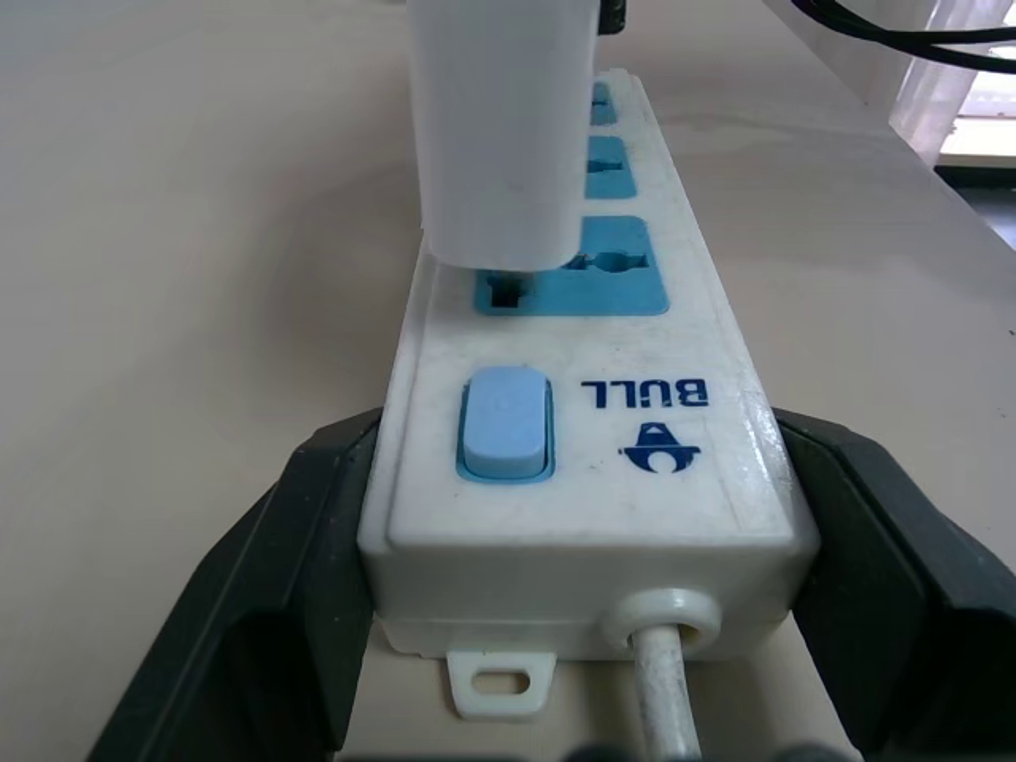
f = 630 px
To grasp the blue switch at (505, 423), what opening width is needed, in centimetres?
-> 1.3 cm.
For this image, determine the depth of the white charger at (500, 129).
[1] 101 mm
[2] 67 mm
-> 2
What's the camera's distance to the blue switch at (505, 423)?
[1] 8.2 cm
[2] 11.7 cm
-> 1
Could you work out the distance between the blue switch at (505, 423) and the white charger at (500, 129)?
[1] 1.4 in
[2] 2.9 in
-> 1
